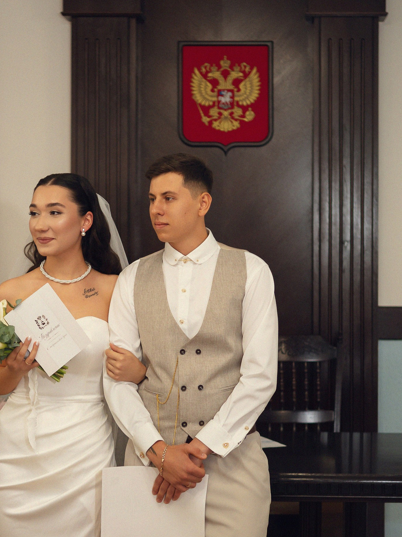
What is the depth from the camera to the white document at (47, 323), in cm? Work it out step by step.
Opposite edges: (25, 299), (71, 359)
Actual size across the line of sight ≈ 20.9 cm
Size in pixels = √((71 - 25)² + (359 - 299)²) = 76 px
Focal length ≈ 1170 px
Distance = focal length · actual size / size in pixels = 1170 · 20.9 / 76 = 321.8 cm
